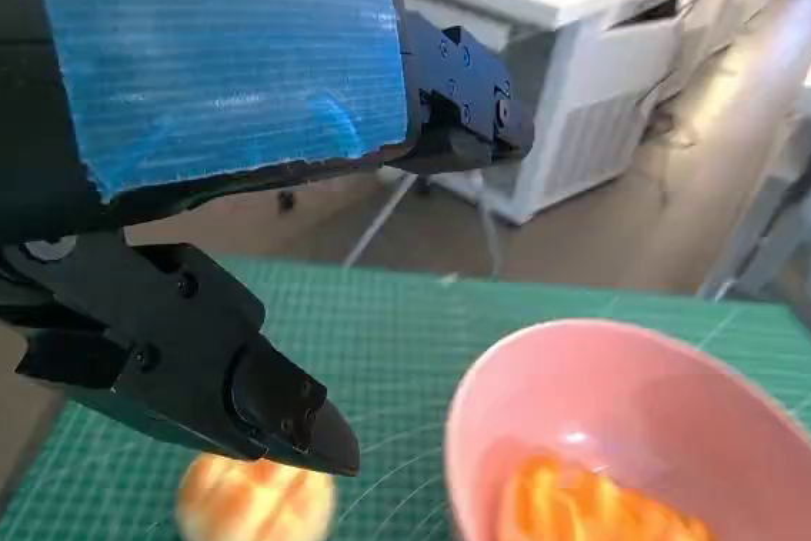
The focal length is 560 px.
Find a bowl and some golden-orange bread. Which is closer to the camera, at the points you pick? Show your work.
Bowl: at (624, 400), depth ≈ 35.1 cm
Golden-orange bread: at (253, 518), depth ≈ 26.2 cm
Comparison: 26.2 < 35.1
Closer to the camera: golden-orange bread
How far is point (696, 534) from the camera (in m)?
0.282
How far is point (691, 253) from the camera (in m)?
1.589
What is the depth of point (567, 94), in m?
1.354
